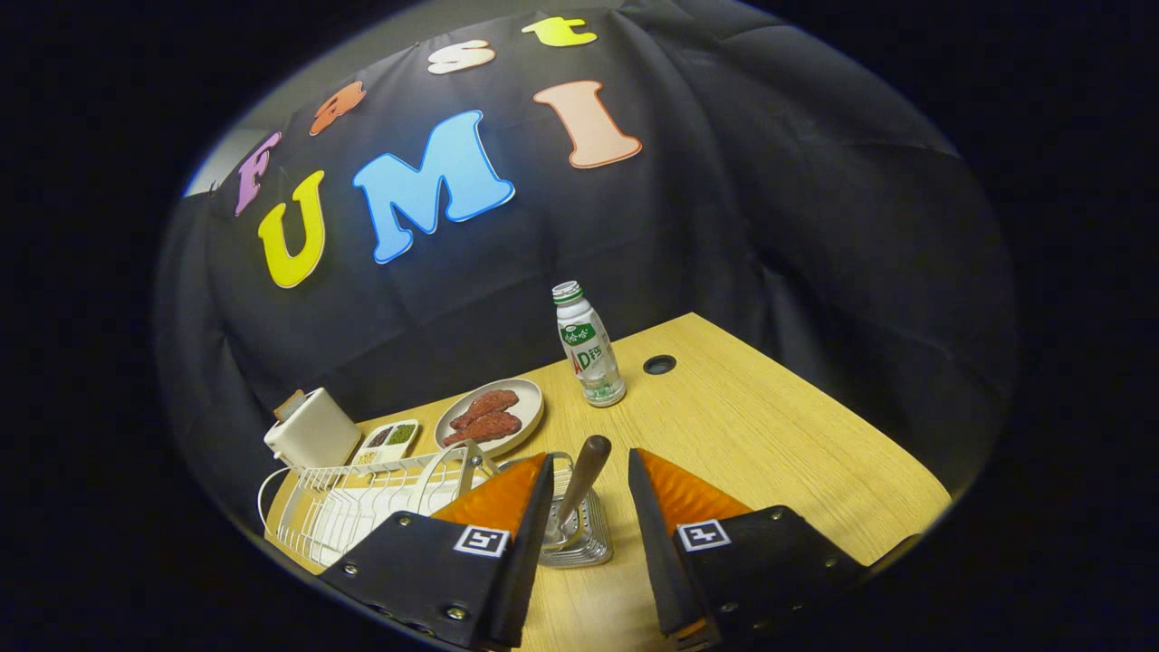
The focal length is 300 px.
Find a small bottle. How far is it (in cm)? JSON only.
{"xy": [585, 340], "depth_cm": 34.8}
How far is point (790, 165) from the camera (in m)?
0.371
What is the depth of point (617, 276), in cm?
58.6
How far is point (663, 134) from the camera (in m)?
0.491
